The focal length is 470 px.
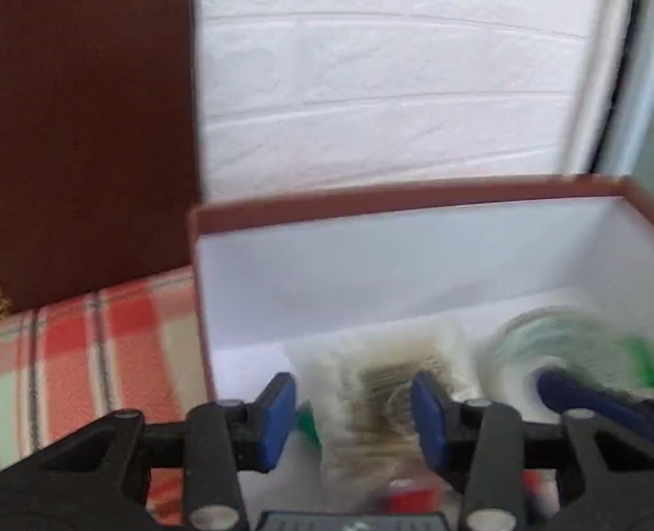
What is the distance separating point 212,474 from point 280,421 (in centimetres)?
4.4

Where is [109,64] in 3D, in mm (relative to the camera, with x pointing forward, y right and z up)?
(246, -134, 123)

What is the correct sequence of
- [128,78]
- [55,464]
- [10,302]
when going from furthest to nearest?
[10,302] > [128,78] > [55,464]

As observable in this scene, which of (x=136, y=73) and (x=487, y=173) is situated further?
(x=487, y=173)

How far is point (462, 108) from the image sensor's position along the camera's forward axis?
1.429ft

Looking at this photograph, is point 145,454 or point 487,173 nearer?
point 145,454

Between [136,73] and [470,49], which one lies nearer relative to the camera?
[136,73]

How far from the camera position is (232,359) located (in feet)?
0.879

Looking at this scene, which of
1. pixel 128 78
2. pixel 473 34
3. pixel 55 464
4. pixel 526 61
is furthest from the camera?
pixel 526 61

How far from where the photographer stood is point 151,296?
0.307 metres

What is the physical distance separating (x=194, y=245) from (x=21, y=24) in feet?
0.601

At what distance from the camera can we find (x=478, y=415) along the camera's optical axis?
0.097 meters

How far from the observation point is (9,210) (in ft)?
0.846

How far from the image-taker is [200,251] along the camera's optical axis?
0.692 ft

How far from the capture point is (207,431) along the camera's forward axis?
8.9cm

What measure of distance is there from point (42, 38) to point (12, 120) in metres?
0.053

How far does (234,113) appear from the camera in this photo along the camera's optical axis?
1.090 feet

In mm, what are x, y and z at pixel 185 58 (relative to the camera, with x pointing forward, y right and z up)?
(269, -91, 132)

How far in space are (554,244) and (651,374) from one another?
114mm

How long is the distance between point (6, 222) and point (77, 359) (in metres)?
0.104

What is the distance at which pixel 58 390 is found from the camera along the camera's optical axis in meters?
0.242

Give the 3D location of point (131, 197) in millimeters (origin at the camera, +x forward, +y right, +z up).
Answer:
(301, -134, 47)

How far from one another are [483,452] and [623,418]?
0.285 feet
